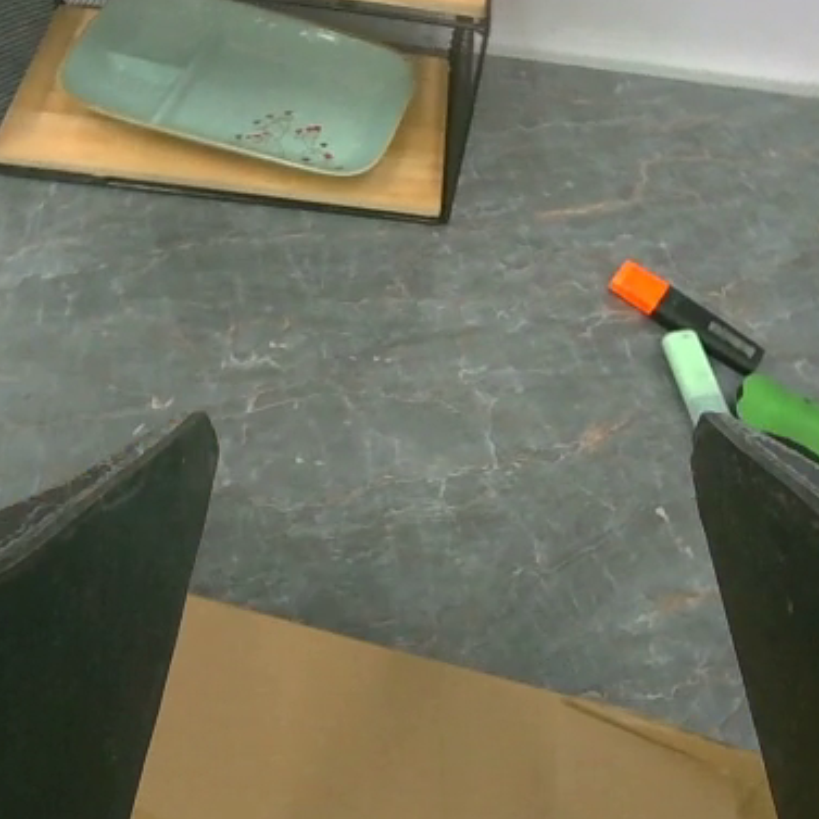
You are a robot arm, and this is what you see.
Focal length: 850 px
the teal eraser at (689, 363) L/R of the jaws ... Right
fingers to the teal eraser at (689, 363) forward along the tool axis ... 9 inches
